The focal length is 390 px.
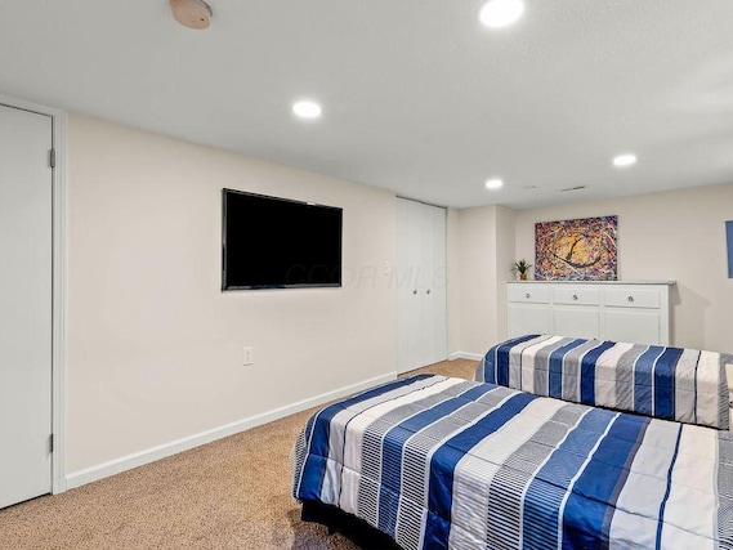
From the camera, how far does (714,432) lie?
4.96ft

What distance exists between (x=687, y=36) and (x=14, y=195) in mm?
3197

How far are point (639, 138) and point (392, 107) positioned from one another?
1.76m

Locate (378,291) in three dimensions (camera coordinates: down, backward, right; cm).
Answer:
(18, -414, 13)

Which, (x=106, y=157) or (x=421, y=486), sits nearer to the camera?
(x=421, y=486)

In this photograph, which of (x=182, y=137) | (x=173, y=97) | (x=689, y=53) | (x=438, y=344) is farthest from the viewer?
(x=438, y=344)

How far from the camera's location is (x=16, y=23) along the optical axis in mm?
1450

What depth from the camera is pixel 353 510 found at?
155cm

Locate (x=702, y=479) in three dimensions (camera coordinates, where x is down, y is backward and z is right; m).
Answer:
(0.63, -1.19, 1.03)

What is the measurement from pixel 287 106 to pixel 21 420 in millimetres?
2214

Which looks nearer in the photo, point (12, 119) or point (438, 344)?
point (12, 119)

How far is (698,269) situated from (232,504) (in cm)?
479

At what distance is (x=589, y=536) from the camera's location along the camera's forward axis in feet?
3.37

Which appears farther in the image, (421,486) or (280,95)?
(280,95)

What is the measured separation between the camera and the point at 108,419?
234cm

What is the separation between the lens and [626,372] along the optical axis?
8.81 feet

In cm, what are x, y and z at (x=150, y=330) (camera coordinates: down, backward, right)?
(36, -251, -140)

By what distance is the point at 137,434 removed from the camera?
8.03ft

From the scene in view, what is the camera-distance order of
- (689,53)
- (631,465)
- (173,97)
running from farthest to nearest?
1. (173,97)
2. (689,53)
3. (631,465)

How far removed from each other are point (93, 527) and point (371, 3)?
101 inches

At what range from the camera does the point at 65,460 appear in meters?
2.18

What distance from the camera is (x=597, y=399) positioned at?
276 cm

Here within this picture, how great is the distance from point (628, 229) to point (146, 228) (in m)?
4.86
